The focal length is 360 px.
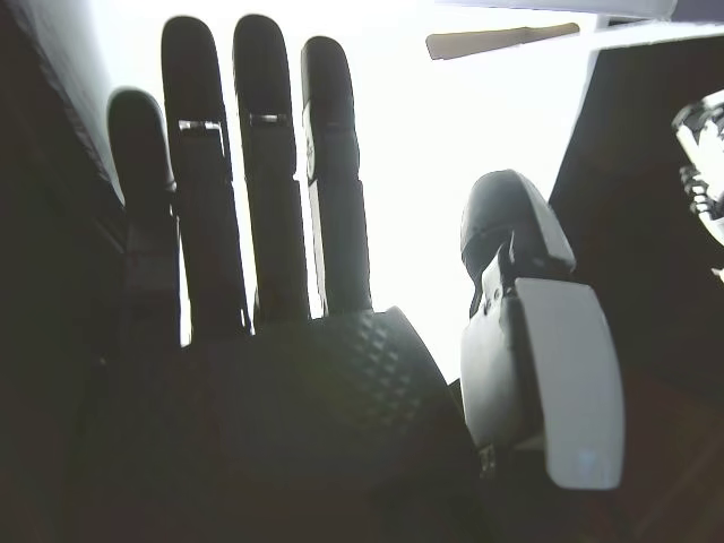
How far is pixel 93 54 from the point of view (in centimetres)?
22.6

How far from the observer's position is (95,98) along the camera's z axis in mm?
238

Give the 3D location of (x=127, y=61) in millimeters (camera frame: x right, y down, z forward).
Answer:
(-163, -159, 237)

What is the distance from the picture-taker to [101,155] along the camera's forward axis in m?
0.26

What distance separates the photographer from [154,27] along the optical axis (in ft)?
0.76

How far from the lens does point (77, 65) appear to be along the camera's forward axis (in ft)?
0.74

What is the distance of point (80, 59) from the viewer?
8.82 inches

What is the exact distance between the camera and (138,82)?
0.800ft

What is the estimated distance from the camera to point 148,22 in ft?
0.75

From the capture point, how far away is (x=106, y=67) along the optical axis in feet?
0.77
